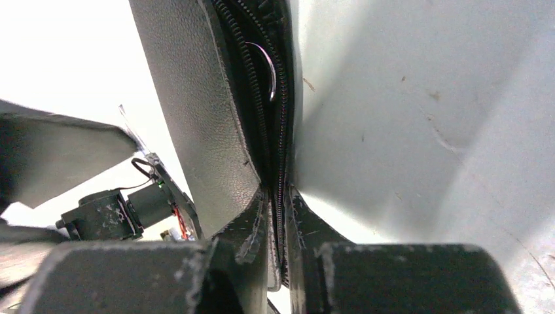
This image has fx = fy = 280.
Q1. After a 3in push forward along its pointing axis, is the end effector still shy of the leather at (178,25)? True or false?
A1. false

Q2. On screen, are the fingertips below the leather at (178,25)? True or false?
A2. True.

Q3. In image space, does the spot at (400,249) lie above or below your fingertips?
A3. In the picture, the spot at (400,249) is below the fingertips.

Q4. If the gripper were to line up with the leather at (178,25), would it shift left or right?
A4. Left, judging by the image.

